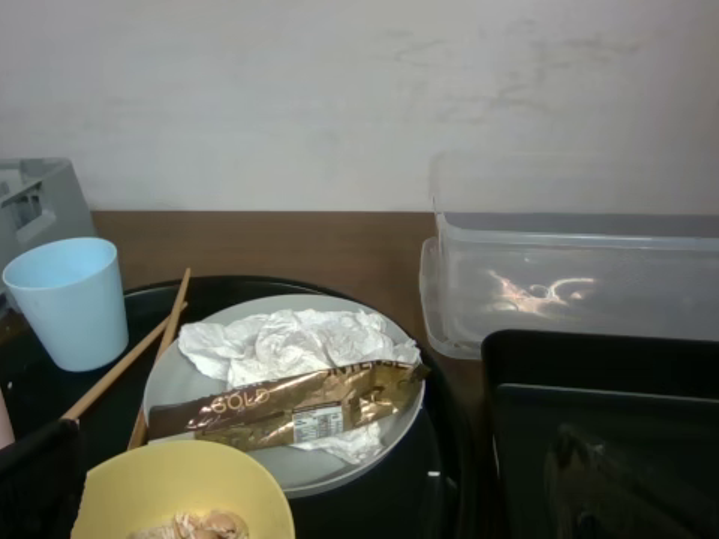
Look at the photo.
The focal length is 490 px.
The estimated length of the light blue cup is 10.0 centimeters.
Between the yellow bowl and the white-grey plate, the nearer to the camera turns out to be the yellow bowl.
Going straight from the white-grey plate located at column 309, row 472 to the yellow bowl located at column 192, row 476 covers 7.1 centimeters.
